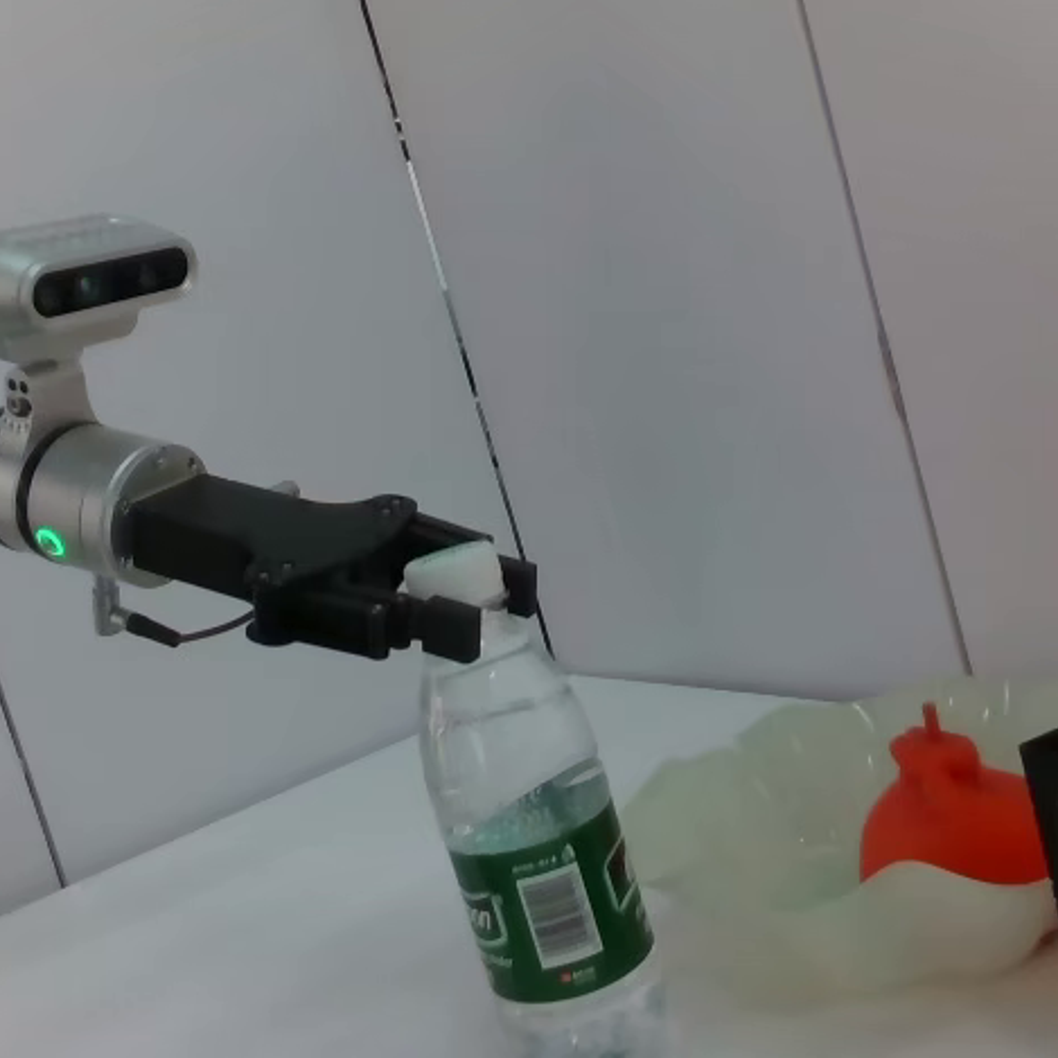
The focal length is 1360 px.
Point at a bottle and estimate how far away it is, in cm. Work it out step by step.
Location: (517, 786)
Endpoints: (445, 837), (607, 788)
Size in pixels = √((607 − 445)² + (837 − 788)²) = 169 px
Actual size ≈ 5.6 cm
Depth = focal length × actual size ÷ size in pixels = 1360 × 5.6 ÷ 169 = 45.1 cm
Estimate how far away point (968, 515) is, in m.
0.719
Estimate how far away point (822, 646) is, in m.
0.843
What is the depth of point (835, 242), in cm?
73.7
